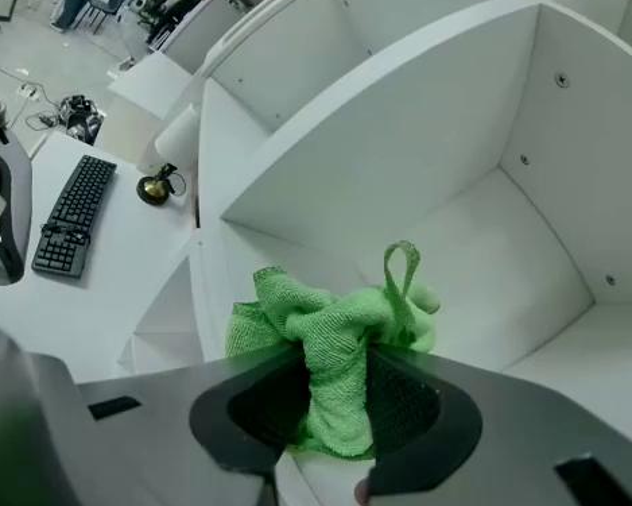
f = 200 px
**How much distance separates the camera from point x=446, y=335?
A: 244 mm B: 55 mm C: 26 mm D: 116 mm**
A: 244 mm

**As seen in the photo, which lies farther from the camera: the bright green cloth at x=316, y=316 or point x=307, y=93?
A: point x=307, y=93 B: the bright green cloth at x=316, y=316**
A: point x=307, y=93

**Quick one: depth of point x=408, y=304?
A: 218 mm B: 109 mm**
B: 109 mm

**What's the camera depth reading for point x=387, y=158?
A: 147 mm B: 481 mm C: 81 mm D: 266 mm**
A: 147 mm

